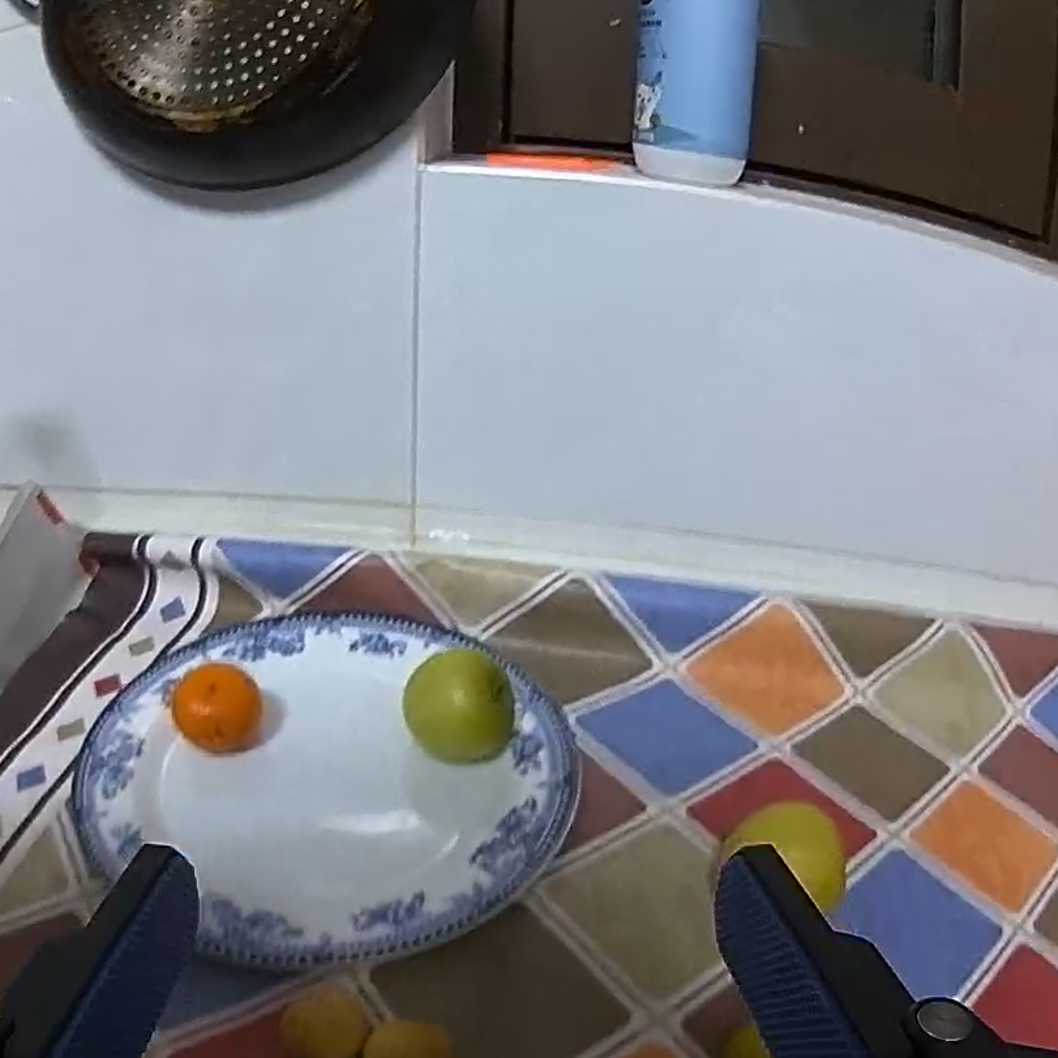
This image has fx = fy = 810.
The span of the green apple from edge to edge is 4.9 centimeters.
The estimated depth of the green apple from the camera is 33.5 centimeters.
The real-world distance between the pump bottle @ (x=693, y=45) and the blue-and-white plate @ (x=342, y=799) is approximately 38.5 centimeters.
